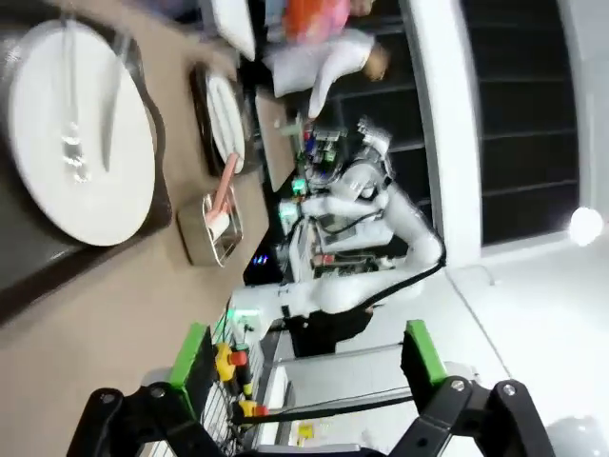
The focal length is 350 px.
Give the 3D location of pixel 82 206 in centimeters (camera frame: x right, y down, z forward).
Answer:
(-23.1, -2.9, 31.1)

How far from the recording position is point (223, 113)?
84.4 cm

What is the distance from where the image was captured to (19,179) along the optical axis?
0.772ft

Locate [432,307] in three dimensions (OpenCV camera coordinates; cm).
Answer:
(164.8, 94.5, 414.4)

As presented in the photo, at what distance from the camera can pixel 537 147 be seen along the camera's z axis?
4.04 metres

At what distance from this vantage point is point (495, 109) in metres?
3.95

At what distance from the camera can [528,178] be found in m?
4.21

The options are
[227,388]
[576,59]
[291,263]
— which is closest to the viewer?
[227,388]

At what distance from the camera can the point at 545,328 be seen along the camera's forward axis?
125.91 inches

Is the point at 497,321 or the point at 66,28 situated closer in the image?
the point at 66,28

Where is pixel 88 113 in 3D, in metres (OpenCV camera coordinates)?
(-0.247, -0.138, 0.329)

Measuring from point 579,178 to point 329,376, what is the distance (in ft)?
15.38

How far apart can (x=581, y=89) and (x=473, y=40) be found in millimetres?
1822

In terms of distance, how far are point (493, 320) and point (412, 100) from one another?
293.0 centimetres

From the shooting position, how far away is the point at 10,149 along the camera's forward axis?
0.22m

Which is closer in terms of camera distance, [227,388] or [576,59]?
[227,388]

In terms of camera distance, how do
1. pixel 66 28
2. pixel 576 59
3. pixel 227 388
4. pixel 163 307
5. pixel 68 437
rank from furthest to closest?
pixel 576 59 > pixel 227 388 > pixel 163 307 > pixel 66 28 > pixel 68 437

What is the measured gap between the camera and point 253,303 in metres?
1.10

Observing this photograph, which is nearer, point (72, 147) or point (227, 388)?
point (72, 147)

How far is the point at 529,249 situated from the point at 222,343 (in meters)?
5.06

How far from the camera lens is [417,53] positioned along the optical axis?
3852mm

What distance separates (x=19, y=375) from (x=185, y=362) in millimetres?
230

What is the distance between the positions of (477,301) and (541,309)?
2.865ft
